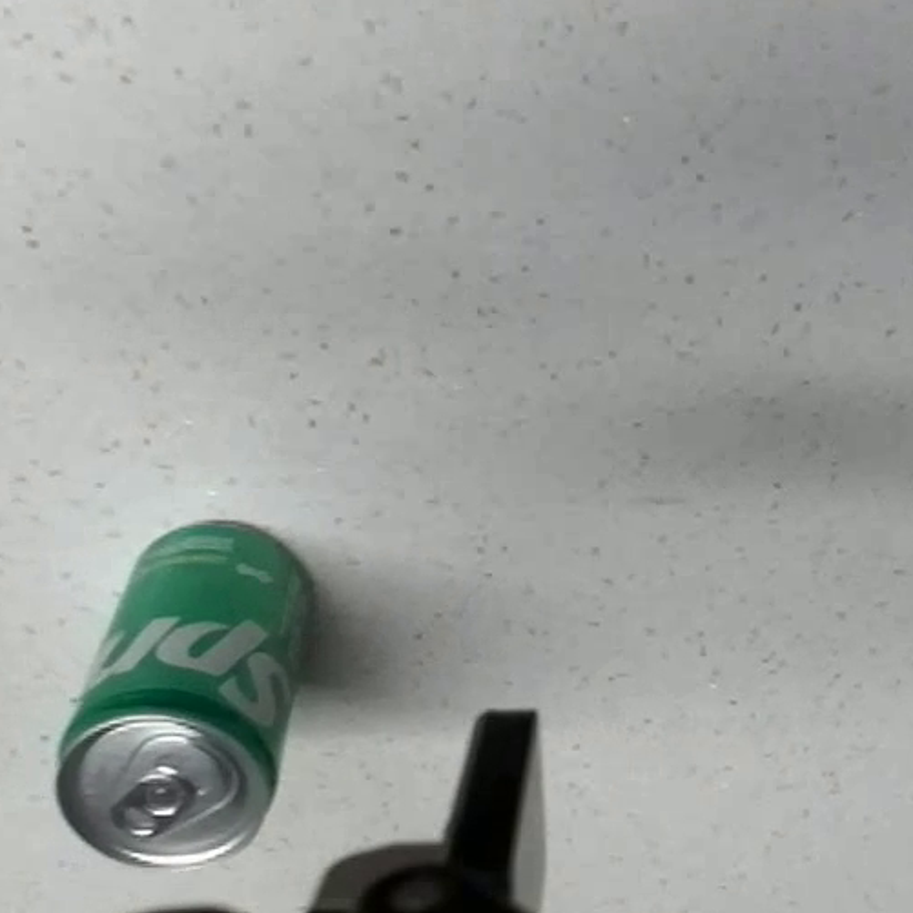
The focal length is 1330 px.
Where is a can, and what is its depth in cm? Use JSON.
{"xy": [179, 722], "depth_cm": 34.5}
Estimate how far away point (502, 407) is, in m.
0.417
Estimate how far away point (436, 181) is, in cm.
37.8
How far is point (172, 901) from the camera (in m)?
0.509
